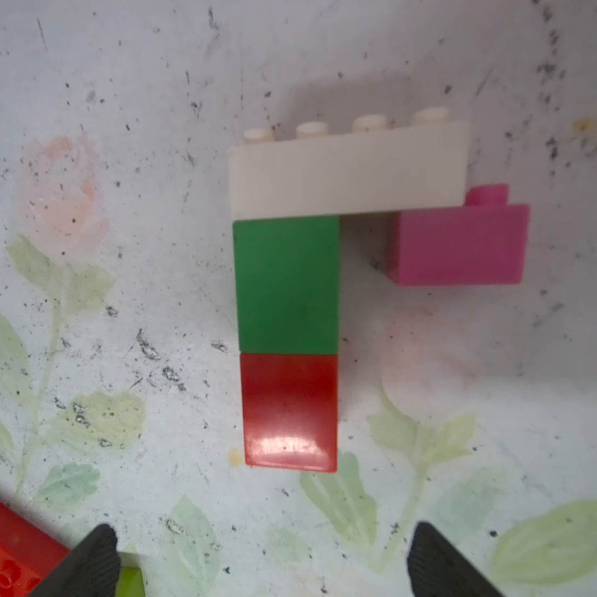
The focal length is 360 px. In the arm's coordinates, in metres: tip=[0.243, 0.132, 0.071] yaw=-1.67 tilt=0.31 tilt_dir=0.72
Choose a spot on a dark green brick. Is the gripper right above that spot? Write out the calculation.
Dark green brick: at (284, 250)
Where the gripper would land: (285, 469)
Offset right in the image ≈ -0.002 m
Offset up in the image ≈ 0.068 m
Image right, in the arm's axes = (cos(yaw), sin(yaw)) = (cos(-1.67), sin(-1.67)) = (-0.099, -0.995)
Image up, in the arm's axes = (-sin(yaw), cos(yaw)) = (0.995, -0.099)
Move = offset right · image right + offset up · image up = -0.002 · (-0.099, -0.995) + 0.068 · (0.995, -0.099) = (0.068, -0.005) m
Target = tip + move = (0.243, 0.132) + (0.068, -0.005) = (0.311, 0.127) m
Length of the move = √(0.068² + (-0.005)²) = 0.068 m
Lined up (within 0.02 m)? 0.068 ≥ 0.02, so no
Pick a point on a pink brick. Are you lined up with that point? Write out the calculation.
Pink brick: at (453, 246)
Where the gripper would land: (285, 469)
Offset right in the image ≈ 0.043 m
Offset up in the image ≈ 0.071 m
Image right, in the arm's axes = (cos(yaw), sin(yaw)) = (cos(-1.67), sin(-1.67)) = (-0.099, -0.995)
Image up, in the arm's axes = (-sin(yaw), cos(yaw)) = (0.995, -0.099)
Move = offset right · image right + offset up · image up = 0.043 · (-0.099, -0.995) + 0.071 · (0.995, -0.099) = (0.066, -0.050) m
Target = tip + move = (0.243, 0.132) + (0.066, -0.050) = (0.309, 0.082) m
Length of the move = √(0.066² + (-0.050)²) = 0.083 m
Lined up (within 0.02 m)? 0.083 ≥ 0.02, so no
